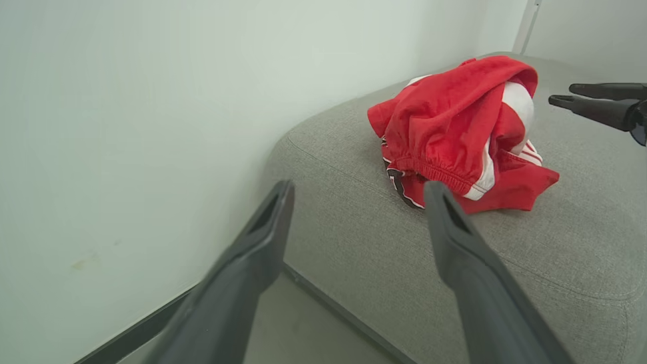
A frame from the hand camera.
### Find the depth of the point at column 86, row 46.
That's 34.4 centimetres.

### Compare the depth of the point at column 102, row 61 and the point at column 406, row 336; which is closer to the camera?
The point at column 102, row 61 is in front.

### In this picture, how far from the camera is the point at column 610, row 14?
About 91.9 centimetres from the camera.

### Of the two, the point at column 316, row 341 and the point at column 542, row 137, which one is farther back?
I'd go with the point at column 316, row 341.

### What is the direct line distance between the point at column 102, row 61 and the point at column 542, row 137?
Just about 61.1 centimetres.

